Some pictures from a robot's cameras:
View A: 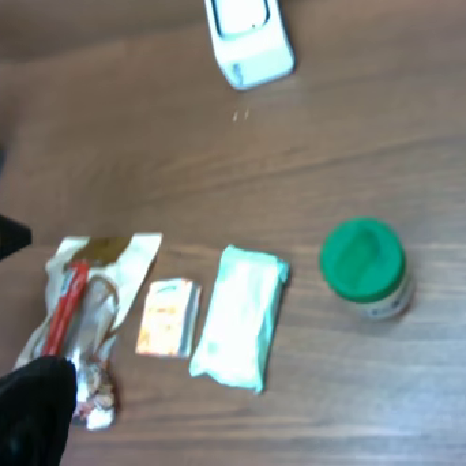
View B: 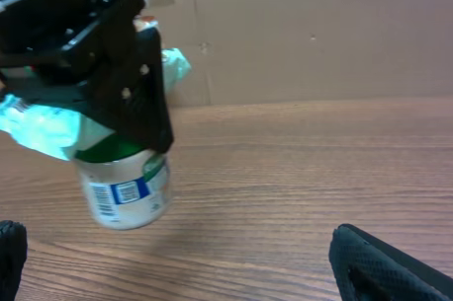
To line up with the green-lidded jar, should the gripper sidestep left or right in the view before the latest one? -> Right.
